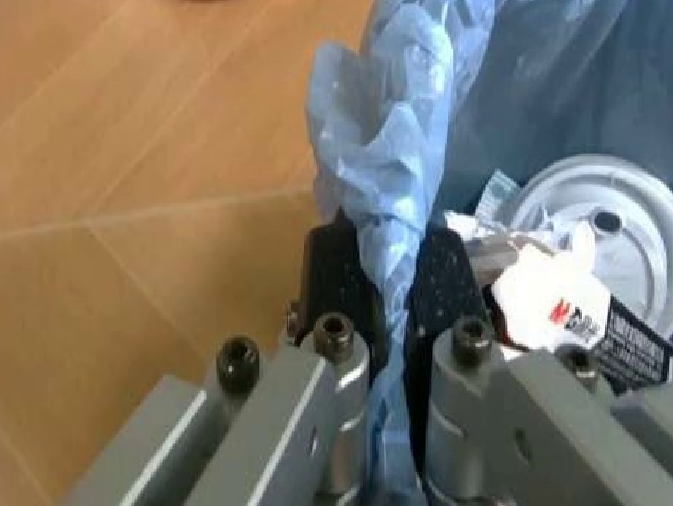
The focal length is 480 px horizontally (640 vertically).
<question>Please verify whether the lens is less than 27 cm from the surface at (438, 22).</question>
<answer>Yes.</answer>
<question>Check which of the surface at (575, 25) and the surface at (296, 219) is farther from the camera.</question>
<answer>surface at (296, 219)</answer>
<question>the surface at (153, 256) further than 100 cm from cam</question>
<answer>No.</answer>
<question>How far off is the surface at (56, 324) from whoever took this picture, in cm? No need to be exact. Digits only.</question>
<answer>43</answer>
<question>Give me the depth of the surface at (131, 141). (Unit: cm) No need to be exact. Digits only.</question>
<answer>50</answer>
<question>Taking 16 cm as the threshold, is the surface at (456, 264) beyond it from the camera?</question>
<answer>No.</answer>
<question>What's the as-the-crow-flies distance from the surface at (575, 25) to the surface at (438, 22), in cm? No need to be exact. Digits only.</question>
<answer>12</answer>
